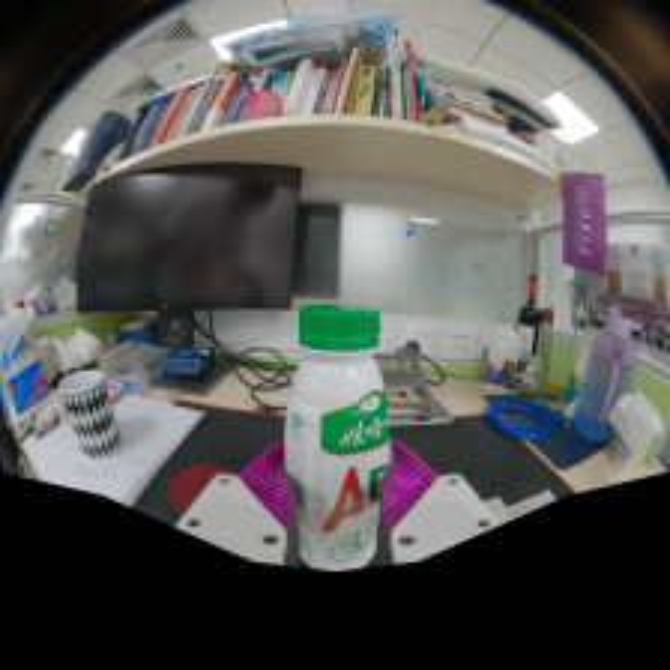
Find the true width of the green cap.
=> 1.7 cm
Please compare the dark monitor and the green cap and say which is nearer to the camera.
A. the dark monitor
B. the green cap
=> B. the green cap
What is the longest dimension of the green cap?
A. 1.7 cm
B. 3.1 cm
C. 5.6 cm
=> B. 3.1 cm
Find the distance between the white plastic bottle seen at <336, 444> and the camera.
A. 9.7 cm
B. 6.3 cm
=> A. 9.7 cm
